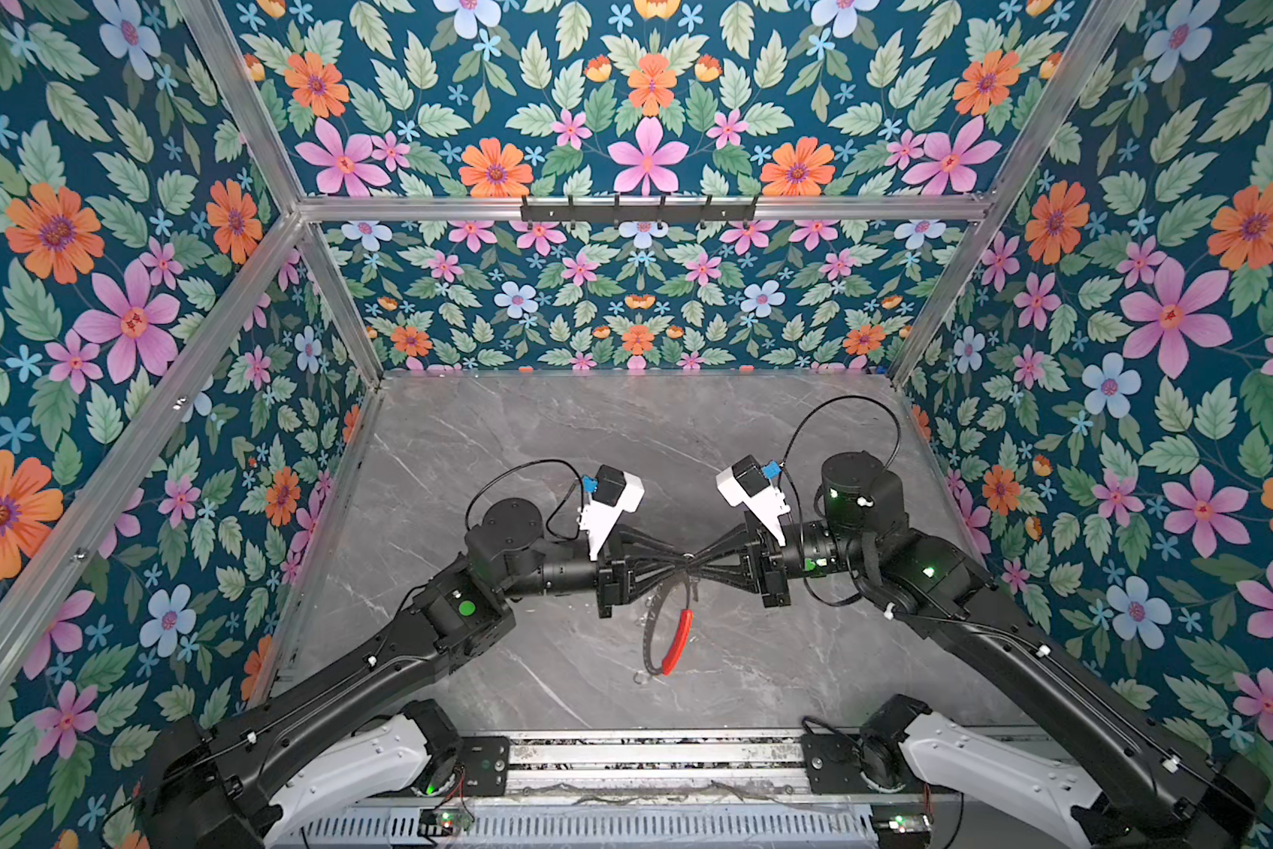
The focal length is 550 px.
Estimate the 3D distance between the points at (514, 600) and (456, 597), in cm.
9.5
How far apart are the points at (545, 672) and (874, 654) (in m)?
0.511
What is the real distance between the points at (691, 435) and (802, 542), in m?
0.572
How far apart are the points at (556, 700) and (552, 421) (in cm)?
53.3
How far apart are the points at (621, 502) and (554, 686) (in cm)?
43.0
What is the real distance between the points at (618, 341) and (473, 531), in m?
0.756
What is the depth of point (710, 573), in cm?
60.7
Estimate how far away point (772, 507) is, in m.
0.572
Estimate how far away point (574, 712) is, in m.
0.804
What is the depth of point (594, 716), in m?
0.803
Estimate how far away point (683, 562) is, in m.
0.593
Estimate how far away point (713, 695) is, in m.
0.819
